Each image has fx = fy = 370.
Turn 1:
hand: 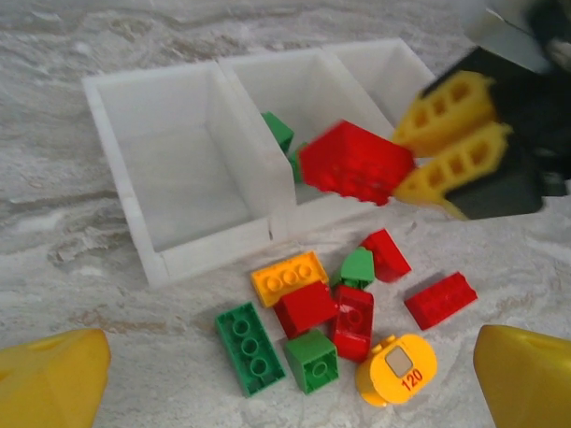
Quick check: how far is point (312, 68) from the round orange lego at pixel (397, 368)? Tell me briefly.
Roughly 31 cm in a straight line.

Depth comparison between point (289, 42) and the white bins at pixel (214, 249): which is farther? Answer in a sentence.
Point (289, 42) is more distant.

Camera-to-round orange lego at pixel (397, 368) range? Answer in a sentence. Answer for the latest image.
The camera is 29 cm from the round orange lego at pixel (397, 368).

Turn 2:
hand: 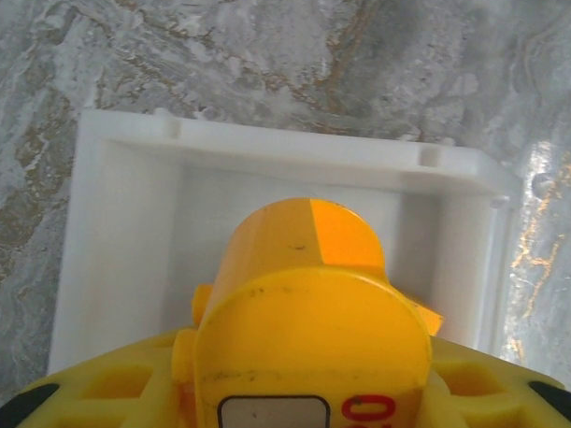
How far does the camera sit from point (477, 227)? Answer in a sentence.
I'd say 16 cm.

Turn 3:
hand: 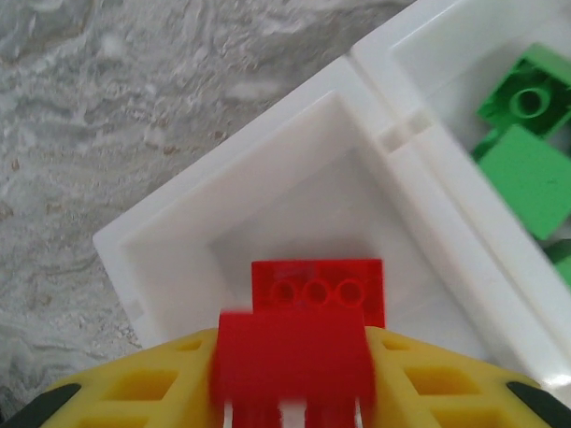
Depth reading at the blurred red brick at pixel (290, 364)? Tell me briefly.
7 cm, roughly.

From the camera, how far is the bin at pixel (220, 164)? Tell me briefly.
Looks like 13 cm.

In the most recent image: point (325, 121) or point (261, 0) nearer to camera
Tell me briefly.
Closer: point (325, 121)

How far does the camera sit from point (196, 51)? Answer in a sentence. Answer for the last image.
Its depth is about 23 cm.

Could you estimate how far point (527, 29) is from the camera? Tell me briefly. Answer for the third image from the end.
Roughly 10 cm from the viewpoint.

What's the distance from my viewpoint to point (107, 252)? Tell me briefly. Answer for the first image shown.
31 cm, roughly.

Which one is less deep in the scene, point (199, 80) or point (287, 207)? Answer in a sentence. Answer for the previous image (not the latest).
It looks like point (287, 207) is nearer.

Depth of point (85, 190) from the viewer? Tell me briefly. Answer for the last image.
Maybe 24 cm.

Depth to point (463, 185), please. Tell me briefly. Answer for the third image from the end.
16 cm.

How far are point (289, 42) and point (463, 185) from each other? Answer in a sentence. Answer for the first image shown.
It's about 44 cm.

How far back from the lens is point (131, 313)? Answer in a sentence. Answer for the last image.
Its depth is about 14 cm.

